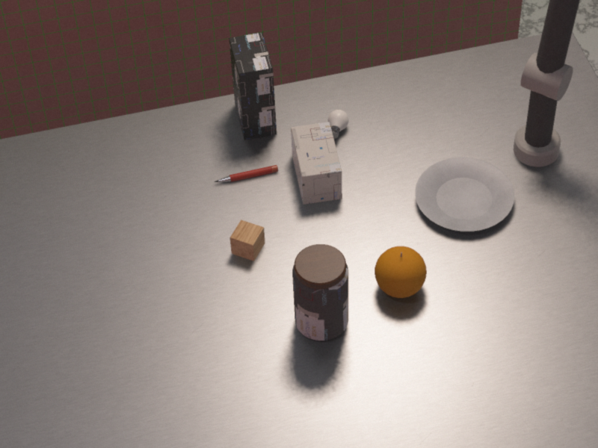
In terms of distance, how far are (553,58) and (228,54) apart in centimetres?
81.0

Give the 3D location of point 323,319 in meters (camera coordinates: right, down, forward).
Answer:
(0.038, 0.147, 2.175)

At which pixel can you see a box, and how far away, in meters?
(253, 86), 2.417 meters

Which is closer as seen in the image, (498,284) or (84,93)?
(498,284)

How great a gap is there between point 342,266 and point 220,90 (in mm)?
905

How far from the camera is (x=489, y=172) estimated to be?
7.967 feet

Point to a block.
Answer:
[247,240]

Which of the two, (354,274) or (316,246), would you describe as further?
(354,274)

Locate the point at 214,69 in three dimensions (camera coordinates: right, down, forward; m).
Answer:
(-0.173, -0.317, 2.890)

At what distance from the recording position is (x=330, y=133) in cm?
241.9

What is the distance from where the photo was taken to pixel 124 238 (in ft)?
7.788

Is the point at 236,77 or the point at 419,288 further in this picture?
the point at 236,77

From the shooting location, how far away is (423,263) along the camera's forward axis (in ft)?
7.365

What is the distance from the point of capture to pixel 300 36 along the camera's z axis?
113.34 inches

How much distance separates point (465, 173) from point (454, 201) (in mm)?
65

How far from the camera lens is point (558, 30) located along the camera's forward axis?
2254mm

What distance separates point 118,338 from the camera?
2240 millimetres

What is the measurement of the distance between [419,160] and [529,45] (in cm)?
36.5

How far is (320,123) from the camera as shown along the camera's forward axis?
2435mm
